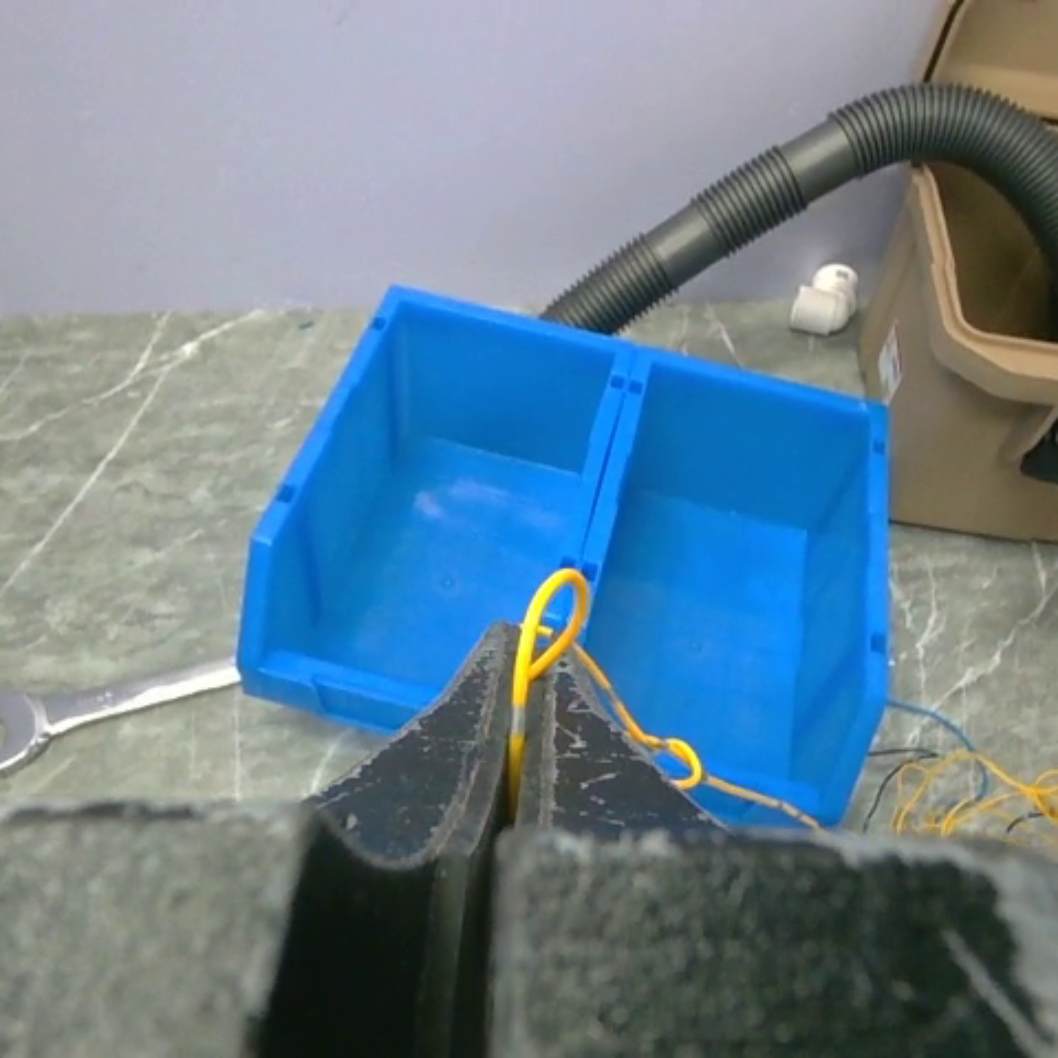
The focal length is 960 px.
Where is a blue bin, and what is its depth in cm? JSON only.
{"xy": [527, 446], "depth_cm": 62.9}
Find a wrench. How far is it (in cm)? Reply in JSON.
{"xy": [36, 717], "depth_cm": 49.9}
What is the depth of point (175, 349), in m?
0.687
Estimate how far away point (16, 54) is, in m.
0.566
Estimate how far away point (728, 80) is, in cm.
63.9
